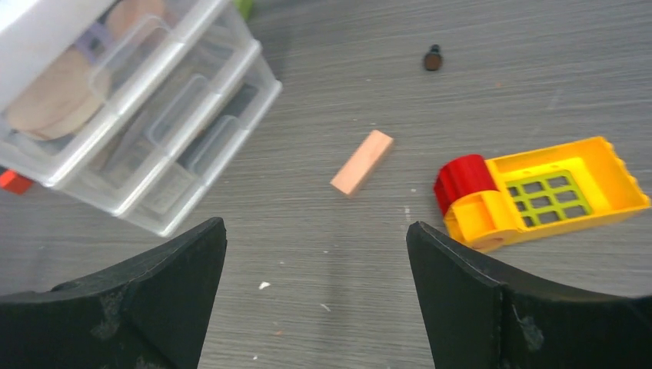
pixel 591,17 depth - 0.350 meters
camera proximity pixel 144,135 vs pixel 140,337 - pixel 140,337
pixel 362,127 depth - 0.367 meters
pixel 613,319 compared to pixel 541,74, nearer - pixel 613,319
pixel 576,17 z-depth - 0.355 meters
